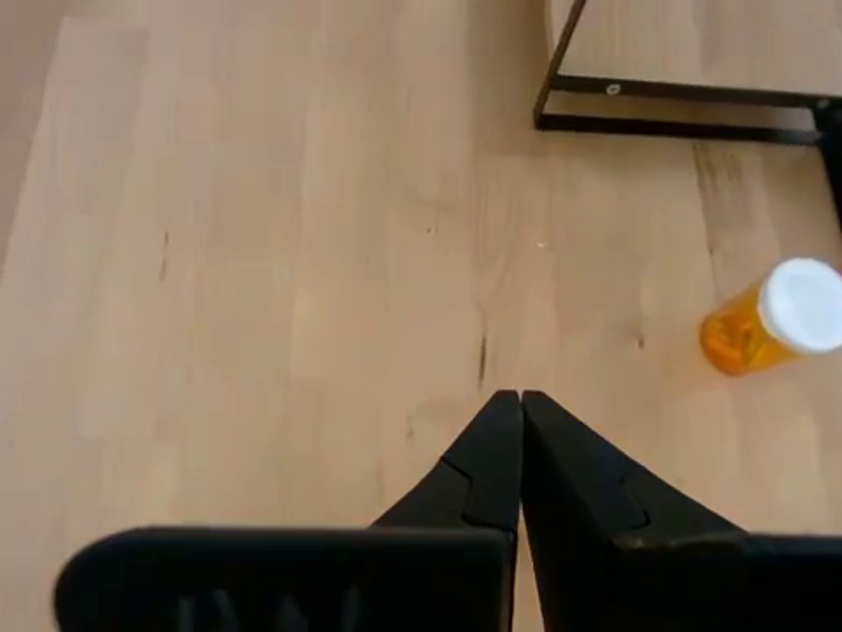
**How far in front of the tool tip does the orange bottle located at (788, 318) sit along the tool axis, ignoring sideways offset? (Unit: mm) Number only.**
143

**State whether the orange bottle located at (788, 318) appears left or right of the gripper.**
right

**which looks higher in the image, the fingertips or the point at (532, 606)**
the fingertips

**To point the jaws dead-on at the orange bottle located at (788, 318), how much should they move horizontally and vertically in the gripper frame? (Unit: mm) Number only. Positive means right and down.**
(133, 30)

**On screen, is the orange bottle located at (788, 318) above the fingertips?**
yes

